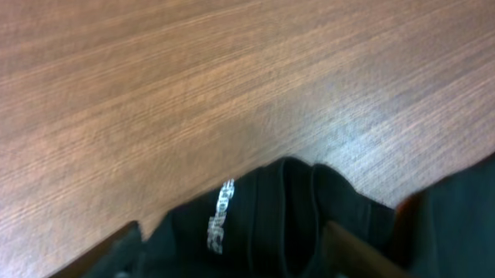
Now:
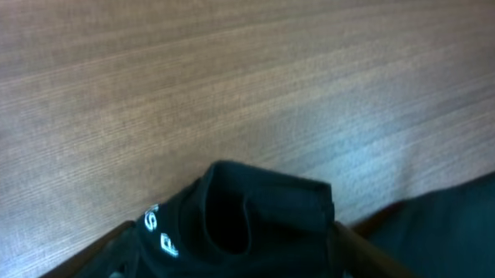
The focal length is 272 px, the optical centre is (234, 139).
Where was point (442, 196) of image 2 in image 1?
[460, 179]
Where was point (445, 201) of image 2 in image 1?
[464, 184]
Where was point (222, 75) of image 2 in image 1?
[181, 74]
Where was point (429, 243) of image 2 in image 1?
[456, 238]
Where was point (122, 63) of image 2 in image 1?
[53, 75]
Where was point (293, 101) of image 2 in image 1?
[271, 93]
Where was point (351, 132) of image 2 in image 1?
[343, 121]
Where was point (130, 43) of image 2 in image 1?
[62, 50]
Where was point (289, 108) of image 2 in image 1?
[267, 102]
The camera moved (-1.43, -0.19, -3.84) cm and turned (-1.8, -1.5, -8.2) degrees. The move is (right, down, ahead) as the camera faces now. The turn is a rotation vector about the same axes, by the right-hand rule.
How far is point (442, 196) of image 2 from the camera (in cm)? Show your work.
Match in image 1: (460, 179)
Lens distortion: small
Corrected for the turn = (460, 179) rotated by (1.8, 1.5, 8.2) degrees = (463, 204)
Disparity in x = 463 - 442 = 21 px
Pixels from centre = 463 - 234 = 229 px
Depth = (focal length × move right - pixels from centre × move ahead) / disparity = (272 × (-1.43) - 229 × (-3.84)) / 21 = (-388.96 - (-879.36)) / 21 = 490.4 / 21 = 23.4 cm
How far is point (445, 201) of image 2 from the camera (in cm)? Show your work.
Match in image 1: (464, 184)
Lens distortion: small
Corrected for the turn = (464, 184) rotated by (1.8, 1.5, 8.2) degrees = (466, 209)
Disparity in x = 466 - 445 = 21 px
Pixels from centre = 466 - 234 = 232 px
Depth = (focal length × move right - pixels from centre × move ahead) / disparity = (272 × (-1.43) - 232 × (-3.84)) / 21 = (-388.96 - (-890.88)) / 21 = 501.92 / 21 = 23.9 cm
